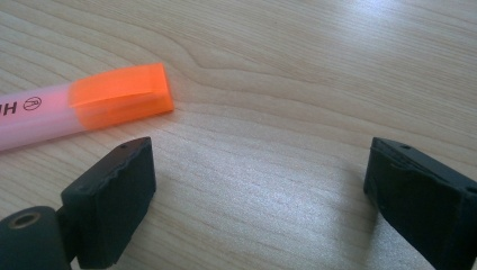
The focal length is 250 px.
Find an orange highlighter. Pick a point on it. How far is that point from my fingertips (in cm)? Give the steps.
Where the fingertips would meet: at (257, 148), depth: about 11.2 cm
Orange highlighter: at (84, 110), depth: about 10.4 cm
Ahead = object depth - fingertip depth = 10.4 - 11.2 = -0.8 cm
Right of the fingertips: about -7.5 cm
Down from the fingertips: about -1.7 cm
Total distance = sqrt(ahead^2 + right^2 + down^2) = sqrt((-0.8)^2 + (-7.5)^2 + (-1.7)^2) = 7.7 cm
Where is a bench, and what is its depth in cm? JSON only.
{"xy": [314, 72], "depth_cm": 13.1}
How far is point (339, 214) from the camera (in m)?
0.098
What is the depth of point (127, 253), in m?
0.091
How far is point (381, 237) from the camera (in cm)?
9.4
